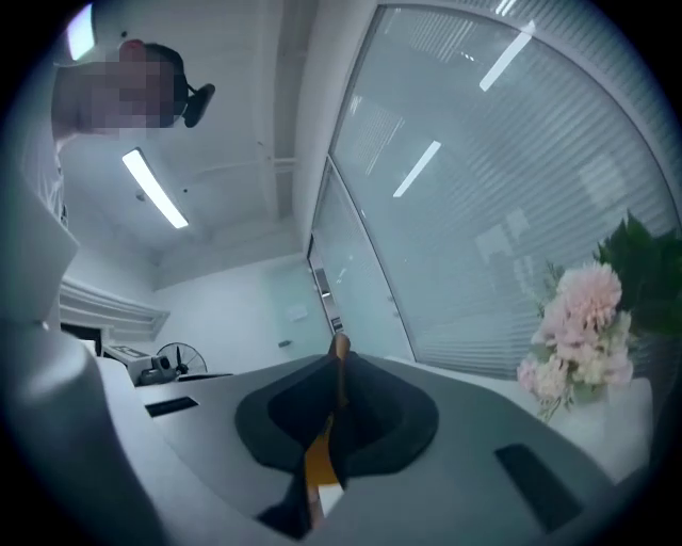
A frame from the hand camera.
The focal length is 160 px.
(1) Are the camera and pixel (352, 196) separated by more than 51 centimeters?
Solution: yes
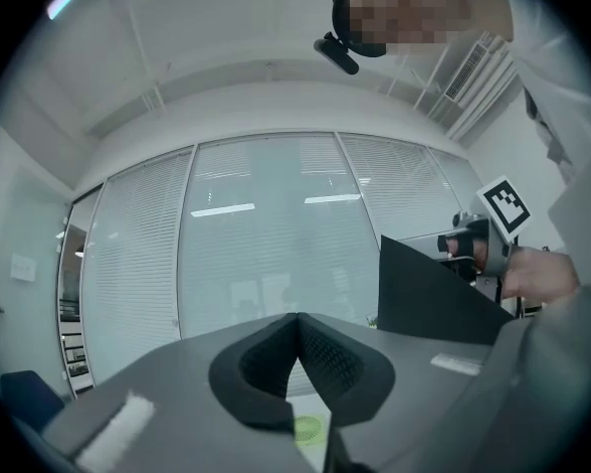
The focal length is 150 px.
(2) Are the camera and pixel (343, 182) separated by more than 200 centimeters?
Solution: no
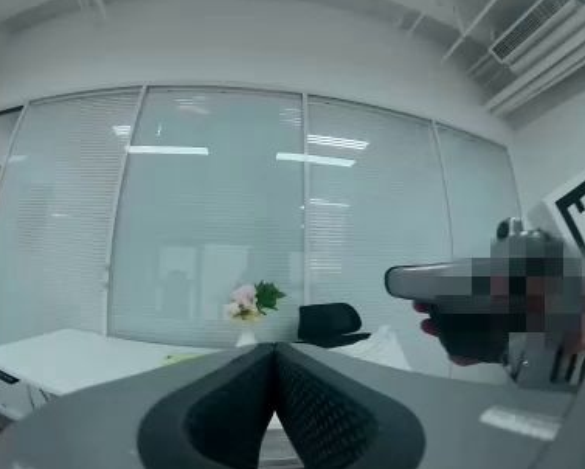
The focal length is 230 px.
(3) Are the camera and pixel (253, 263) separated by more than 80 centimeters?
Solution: yes
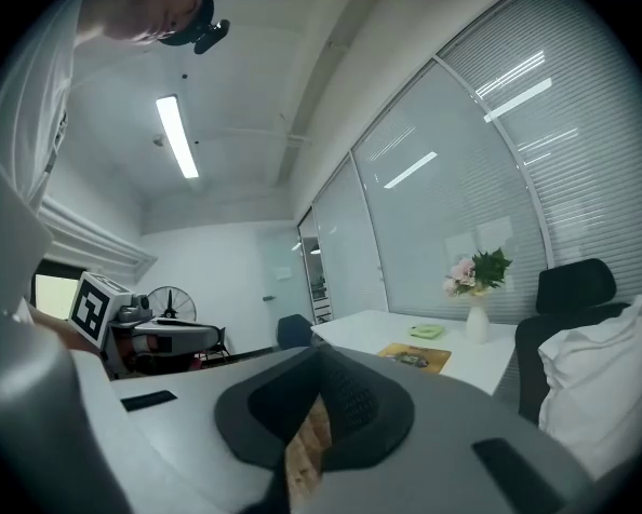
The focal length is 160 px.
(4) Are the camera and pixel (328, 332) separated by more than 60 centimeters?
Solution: yes
